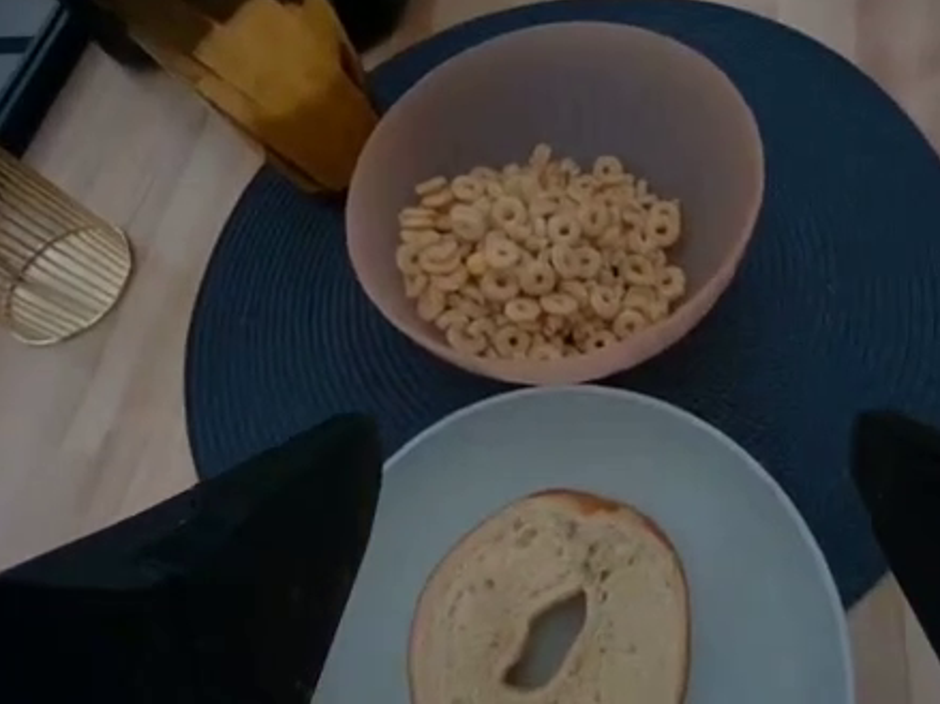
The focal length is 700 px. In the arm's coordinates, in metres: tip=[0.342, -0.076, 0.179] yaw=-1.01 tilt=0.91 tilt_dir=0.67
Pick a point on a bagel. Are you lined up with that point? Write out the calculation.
Bagel: pixel (547, 598)
Where the gripper would land if lowered vertically: (662, 606)
Offset right in the image: about -0.041 m
Offset up in the image: about 0.004 m
Image right, in the arm's axes = (cos(yaw), sin(yaw)) = (cos(-1.01), sin(-1.01)) = (0.532, -0.847)
Image up, in the arm's axes = (-sin(yaw), cos(yaw)) = (0.847, 0.532)
Move = offset right * image right + offset up * image up = -0.041 * (0.532, -0.847) + 0.004 * (0.847, 0.532) = (-0.018, 0.037) m
Goal = tip + move = (0.342, -0.076) + (-0.018, 0.037) = (0.324, -0.039) m
Distance to move = sqrt((-0.018)^2 + 0.037^2) = 0.041 m
Lined up (within 0.02 m)? 0.041 >= 0.02, so no
